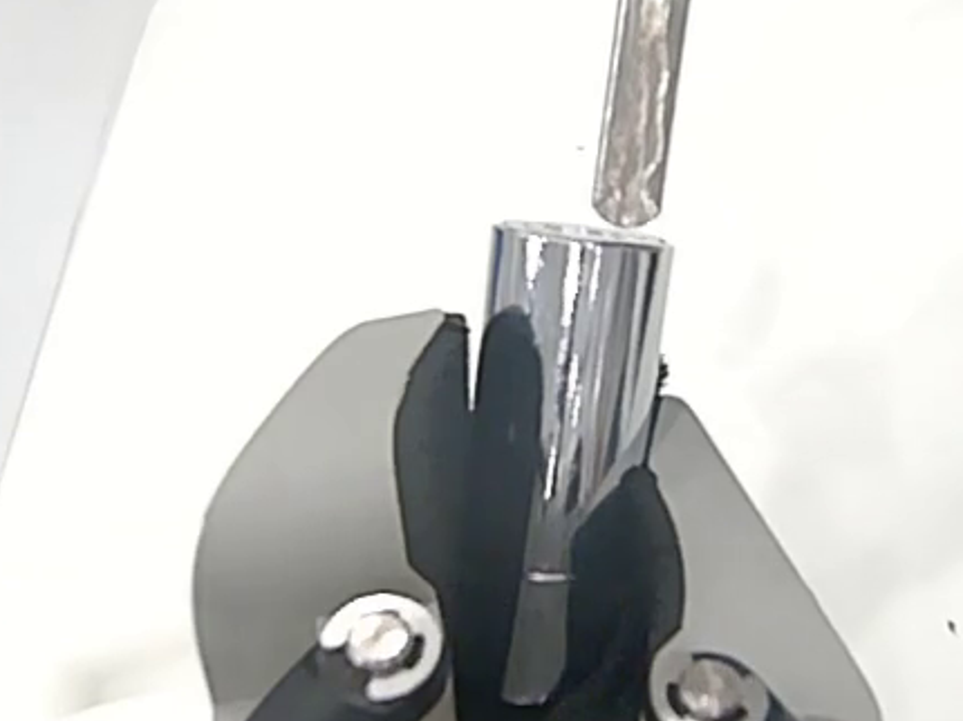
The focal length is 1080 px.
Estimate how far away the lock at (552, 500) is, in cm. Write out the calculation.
Physical size ≈ 4.8 cm
Opposite edges: (529, 696), (585, 225)
Size in pixels = sqrt((585 - 529)^2 + (696 - 225)^2) = 474 px
Distance = focal length * physical size / size in pixels = 1080 * 4.8 / 474 = 10.9 cm
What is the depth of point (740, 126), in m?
0.415
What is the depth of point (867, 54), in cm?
41.1
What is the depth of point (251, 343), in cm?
44.5
